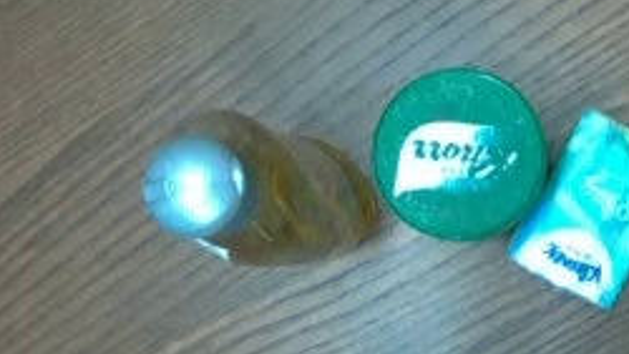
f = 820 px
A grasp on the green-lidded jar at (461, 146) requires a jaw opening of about 63 millimetres.
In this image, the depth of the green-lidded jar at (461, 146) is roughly 297 millimetres.
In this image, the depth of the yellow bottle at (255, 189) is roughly 240 millimetres.
